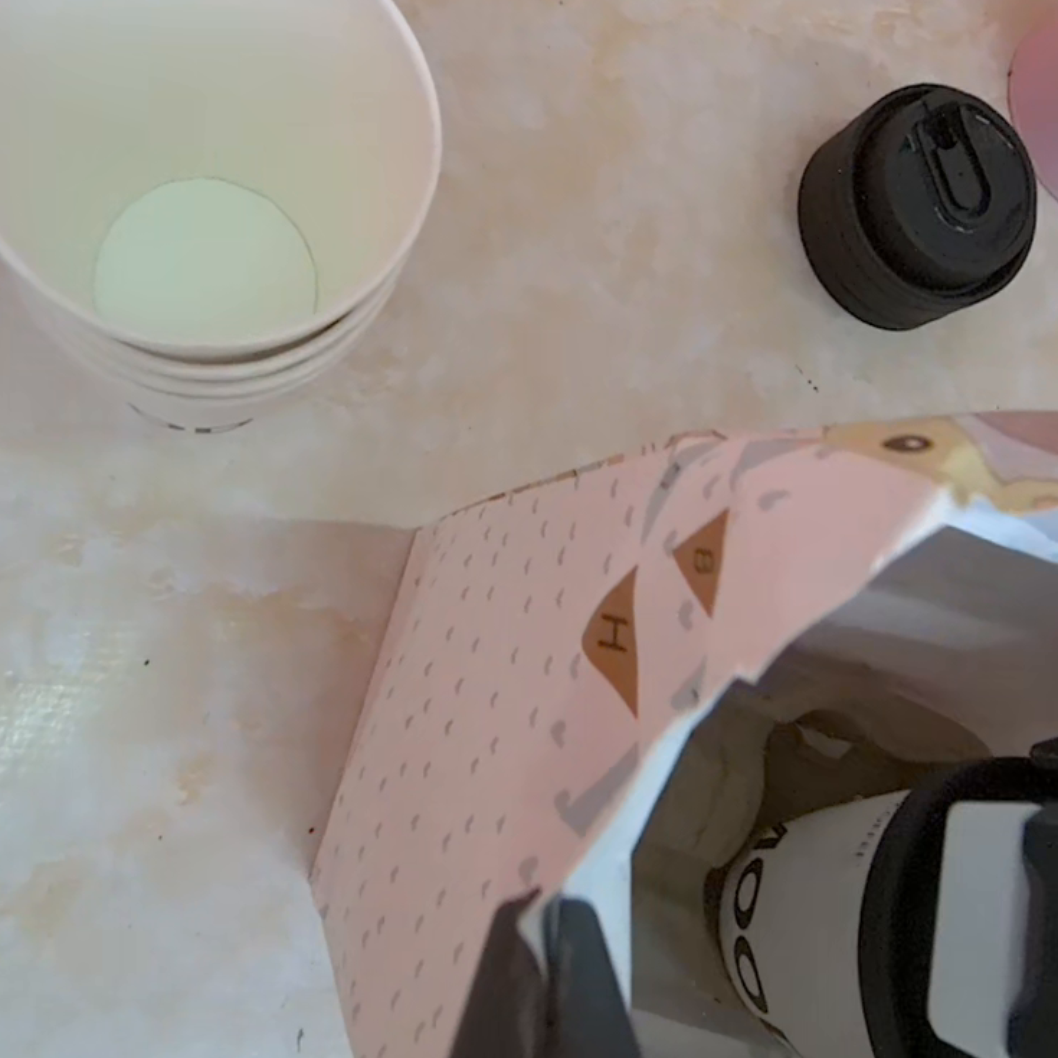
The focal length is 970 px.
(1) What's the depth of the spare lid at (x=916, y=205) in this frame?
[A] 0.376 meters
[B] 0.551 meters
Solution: [A] 0.376 meters
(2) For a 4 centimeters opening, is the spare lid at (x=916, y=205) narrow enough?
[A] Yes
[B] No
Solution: [B] No
